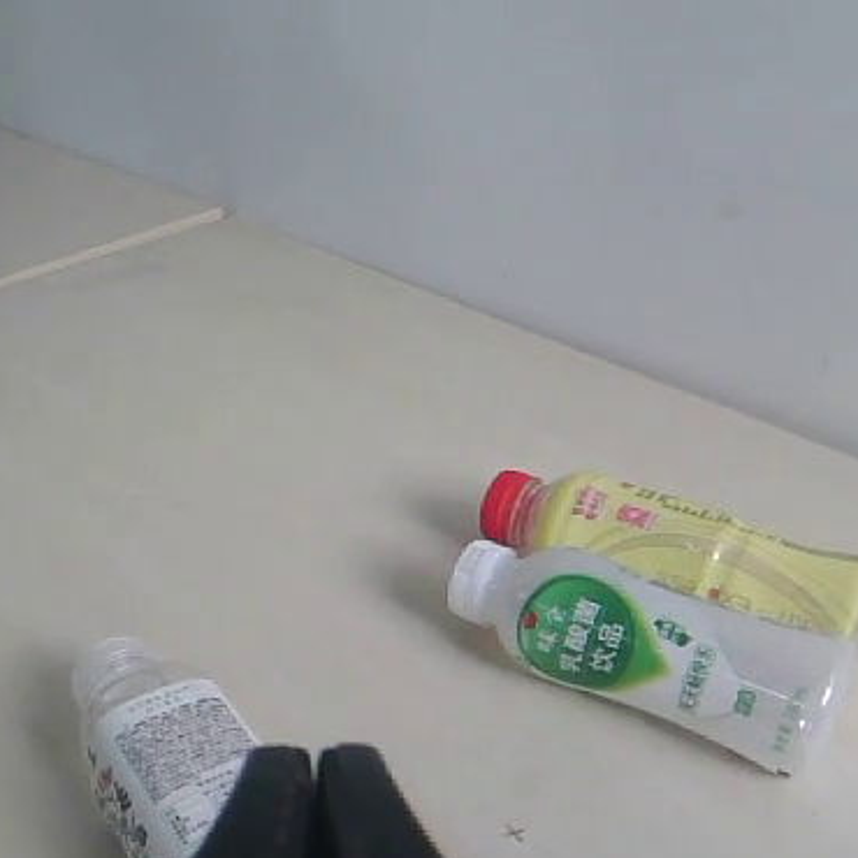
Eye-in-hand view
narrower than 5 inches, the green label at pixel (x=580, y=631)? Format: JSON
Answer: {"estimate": true}
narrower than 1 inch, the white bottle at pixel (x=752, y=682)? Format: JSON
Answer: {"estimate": false}
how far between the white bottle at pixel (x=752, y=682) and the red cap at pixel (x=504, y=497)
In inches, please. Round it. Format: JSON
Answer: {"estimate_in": 7}
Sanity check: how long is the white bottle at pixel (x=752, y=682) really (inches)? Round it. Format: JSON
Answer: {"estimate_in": 7}
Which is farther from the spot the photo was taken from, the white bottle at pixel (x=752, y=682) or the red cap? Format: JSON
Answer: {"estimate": "red cap"}
